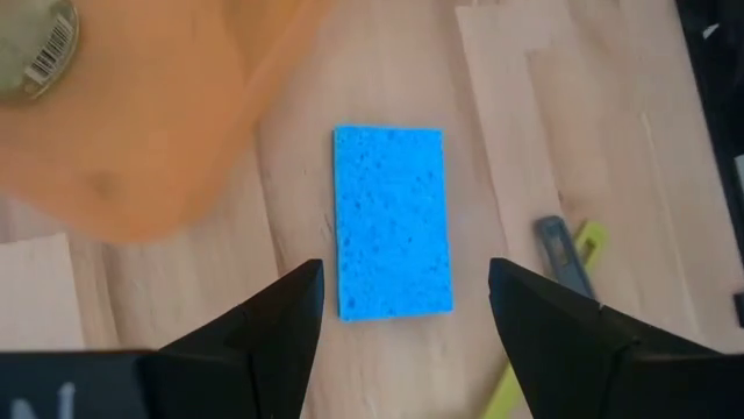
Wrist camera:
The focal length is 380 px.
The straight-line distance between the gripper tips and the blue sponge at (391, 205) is 10 cm.
